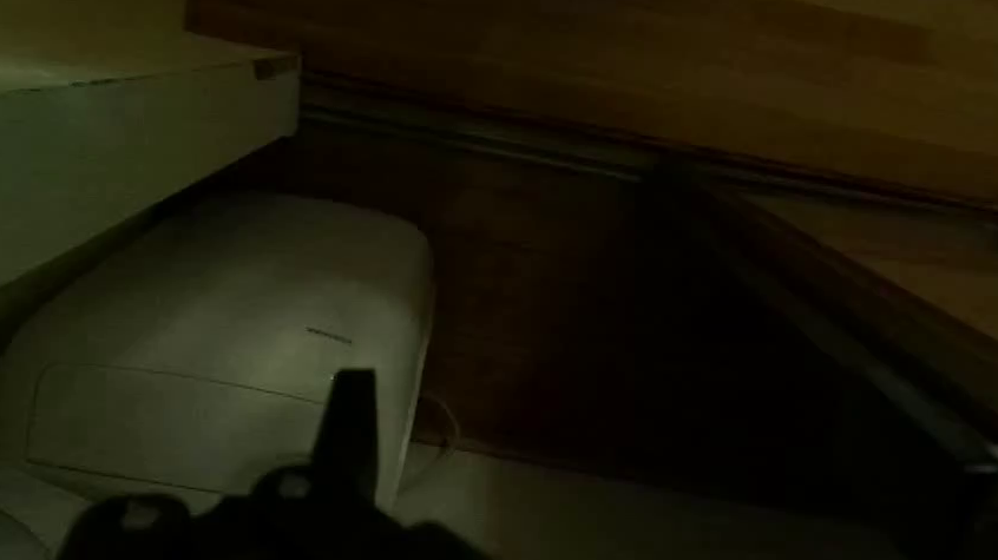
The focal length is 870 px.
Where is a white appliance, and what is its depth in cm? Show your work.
Pixel: (159, 382)
Opposite edges: (27, 323), (419, 377)
Size in the image = √((419 − 27)² + (377 − 323)²) = 396 px
Actual size ≈ 41.8 cm
Distance = focal length × actual size ÷ size in the image = 870 × 41.8 ÷ 396 = 91.8 cm
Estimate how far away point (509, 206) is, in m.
1.51
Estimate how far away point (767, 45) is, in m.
1.47
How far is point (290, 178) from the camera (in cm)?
152.4
